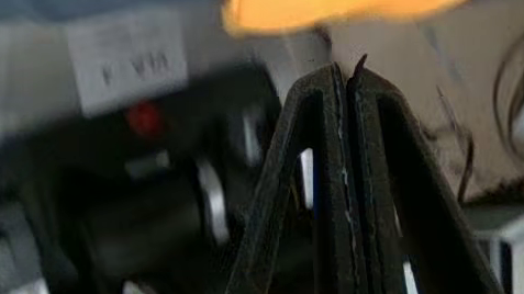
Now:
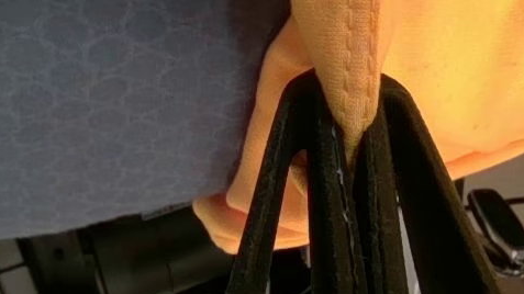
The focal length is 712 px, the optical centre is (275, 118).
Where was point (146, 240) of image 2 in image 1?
[131, 209]
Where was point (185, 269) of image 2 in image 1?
[162, 236]
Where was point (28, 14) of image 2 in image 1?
out of view
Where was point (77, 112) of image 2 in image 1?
out of view
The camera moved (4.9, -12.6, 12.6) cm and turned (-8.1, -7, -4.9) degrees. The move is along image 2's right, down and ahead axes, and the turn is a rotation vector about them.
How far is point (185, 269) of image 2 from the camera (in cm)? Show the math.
Match in image 1: (162, 236)
Lens distortion: small
Corrected for the turn = (162, 236) rotated by (8.1, 7, 4.9) degrees = (246, 127)
Parallax in y = 127 - 269 = -142 px
Pixels from centre = 127 - 118 = 9 px
Depth = (focal length * move down - pixels from centre * move ahead) / parallax = (712 * (-12.6) - 9 * 12.6) / (-142) = (-8971.2 - 113.4) / (-142) = -9084.6 / (-142) = 64.0 cm
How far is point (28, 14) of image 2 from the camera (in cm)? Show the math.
Match in image 1: out of view, so can't triangulate
Depth: about 10.8 cm
